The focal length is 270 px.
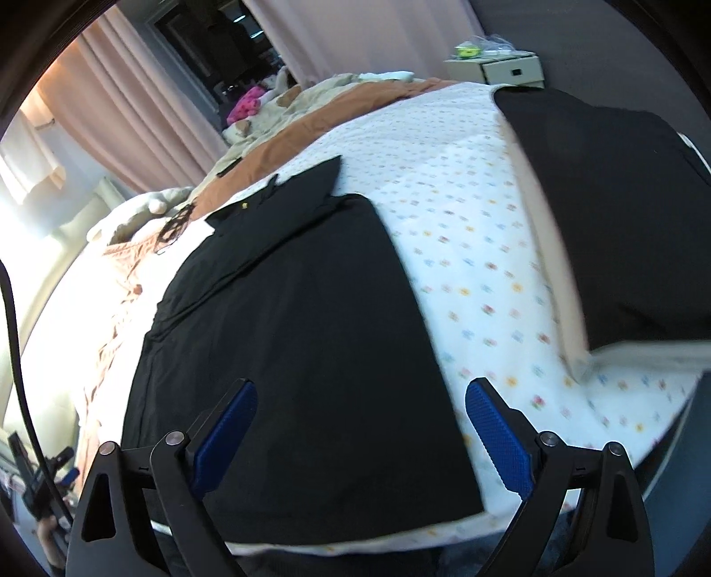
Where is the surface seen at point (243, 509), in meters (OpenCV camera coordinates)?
(-0.096, 0.169, 0.170)

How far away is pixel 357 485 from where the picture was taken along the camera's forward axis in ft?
0.520

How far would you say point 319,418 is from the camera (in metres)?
0.194

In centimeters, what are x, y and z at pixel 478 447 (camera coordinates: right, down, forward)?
(7.6, 8.8, 14.7)

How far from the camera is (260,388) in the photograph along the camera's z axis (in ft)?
0.785

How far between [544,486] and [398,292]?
194 mm

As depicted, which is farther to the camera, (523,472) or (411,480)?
(411,480)

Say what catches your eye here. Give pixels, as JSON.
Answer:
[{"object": "white nightstand", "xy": [502, 66]}]

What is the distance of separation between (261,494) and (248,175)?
2.710 ft

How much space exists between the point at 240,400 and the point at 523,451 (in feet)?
0.318

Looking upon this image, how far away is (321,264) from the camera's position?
0.997 feet

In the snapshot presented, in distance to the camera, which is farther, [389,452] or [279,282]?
[279,282]

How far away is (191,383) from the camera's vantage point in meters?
0.297

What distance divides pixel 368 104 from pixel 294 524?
2.952 feet

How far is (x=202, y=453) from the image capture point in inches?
2.46

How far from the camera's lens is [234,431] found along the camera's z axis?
83 mm

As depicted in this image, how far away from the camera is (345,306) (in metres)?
0.247

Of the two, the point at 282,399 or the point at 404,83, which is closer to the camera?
the point at 282,399
